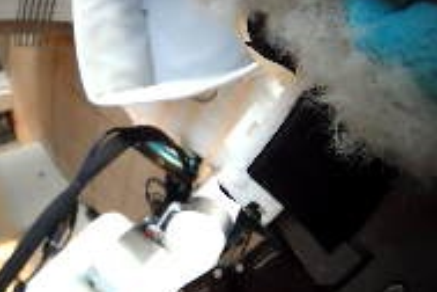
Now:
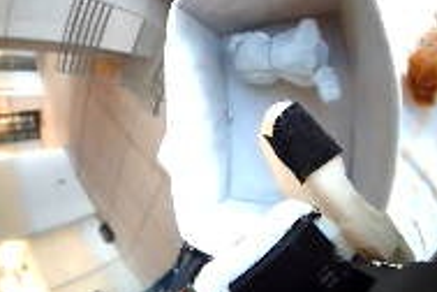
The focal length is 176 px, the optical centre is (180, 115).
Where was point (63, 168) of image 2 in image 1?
[41, 160]
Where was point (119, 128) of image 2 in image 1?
[86, 105]
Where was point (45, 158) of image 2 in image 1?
[22, 155]
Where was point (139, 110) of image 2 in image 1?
hidden
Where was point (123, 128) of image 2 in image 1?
[90, 104]
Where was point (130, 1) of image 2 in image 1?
out of view
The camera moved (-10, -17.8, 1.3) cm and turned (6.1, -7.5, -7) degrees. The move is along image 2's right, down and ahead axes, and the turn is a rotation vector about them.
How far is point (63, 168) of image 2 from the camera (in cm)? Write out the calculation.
In image 1: (41, 160)
Lens distortion: too large to triangulate
Estimated depth ~ 343.0 cm
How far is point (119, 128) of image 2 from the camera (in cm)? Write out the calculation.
In image 1: (86, 105)
Lens distortion: too large to triangulate
Estimated depth ~ 207.2 cm
